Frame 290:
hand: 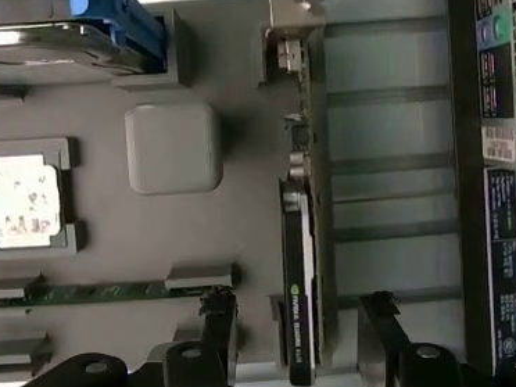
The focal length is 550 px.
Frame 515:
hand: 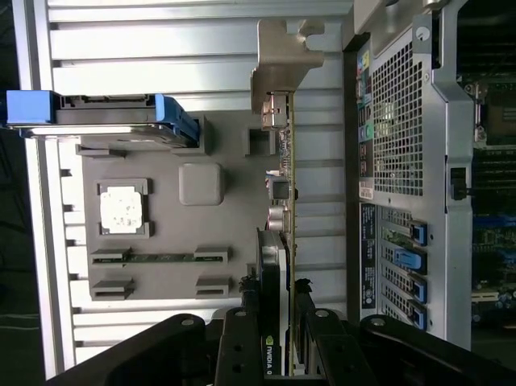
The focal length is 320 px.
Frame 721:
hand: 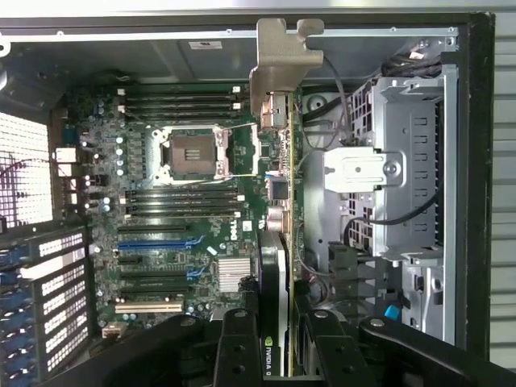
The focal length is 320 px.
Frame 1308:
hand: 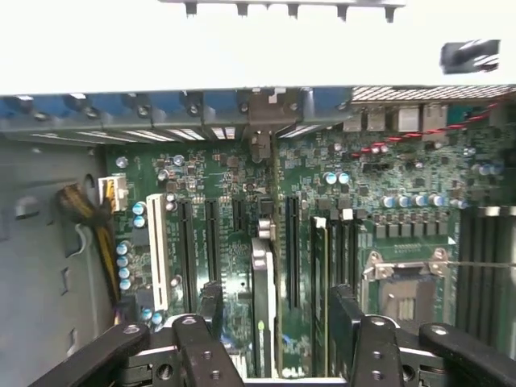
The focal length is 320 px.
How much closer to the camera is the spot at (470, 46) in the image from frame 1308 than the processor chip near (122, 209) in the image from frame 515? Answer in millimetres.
243 mm
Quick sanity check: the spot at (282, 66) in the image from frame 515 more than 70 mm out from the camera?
yes
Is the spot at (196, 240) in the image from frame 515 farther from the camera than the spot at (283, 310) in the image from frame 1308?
yes
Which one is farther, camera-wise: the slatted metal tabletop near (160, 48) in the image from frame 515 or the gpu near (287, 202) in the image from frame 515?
the slatted metal tabletop
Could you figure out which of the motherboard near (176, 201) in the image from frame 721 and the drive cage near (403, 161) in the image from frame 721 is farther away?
the motherboard
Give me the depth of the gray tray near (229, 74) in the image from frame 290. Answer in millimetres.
306 mm
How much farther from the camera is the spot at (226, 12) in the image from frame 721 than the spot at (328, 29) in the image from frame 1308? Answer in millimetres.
169 mm
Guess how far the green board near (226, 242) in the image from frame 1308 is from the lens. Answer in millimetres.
247 mm
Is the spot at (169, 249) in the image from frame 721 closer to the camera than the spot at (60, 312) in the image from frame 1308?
no
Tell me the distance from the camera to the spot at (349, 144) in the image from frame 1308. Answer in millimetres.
244 mm
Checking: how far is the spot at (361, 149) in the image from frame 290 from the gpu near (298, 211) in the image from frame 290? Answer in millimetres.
93 mm
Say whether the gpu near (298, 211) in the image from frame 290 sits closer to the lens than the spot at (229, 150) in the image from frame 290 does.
yes
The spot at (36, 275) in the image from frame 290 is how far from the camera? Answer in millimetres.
316 mm
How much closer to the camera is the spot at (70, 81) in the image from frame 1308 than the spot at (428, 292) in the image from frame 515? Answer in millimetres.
129 mm
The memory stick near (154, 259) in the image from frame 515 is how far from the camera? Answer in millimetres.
335 mm
